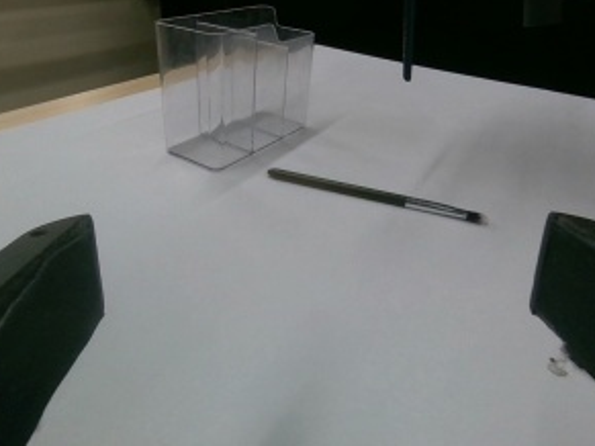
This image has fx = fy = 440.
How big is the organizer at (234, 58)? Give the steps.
Actual size ≈ 12.4 cm
Edge pixels: (233, 10), (245, 157)
Apparent size = sqrt((245 - 233)^2 + (157 - 10)^2) = 147 px
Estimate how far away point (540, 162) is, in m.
0.379
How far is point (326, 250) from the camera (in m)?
0.259
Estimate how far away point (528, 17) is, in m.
0.305
